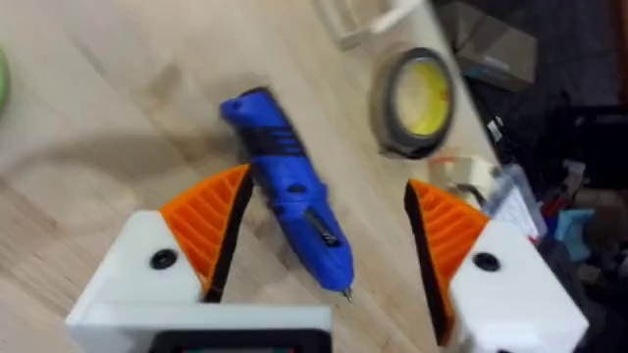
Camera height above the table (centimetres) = 30.2
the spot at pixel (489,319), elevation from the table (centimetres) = 25.9
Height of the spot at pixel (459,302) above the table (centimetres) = 25.3
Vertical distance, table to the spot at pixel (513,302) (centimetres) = 26.0
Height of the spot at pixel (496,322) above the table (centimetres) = 26.0
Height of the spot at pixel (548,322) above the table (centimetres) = 26.6
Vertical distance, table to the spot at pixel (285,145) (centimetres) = 3.5
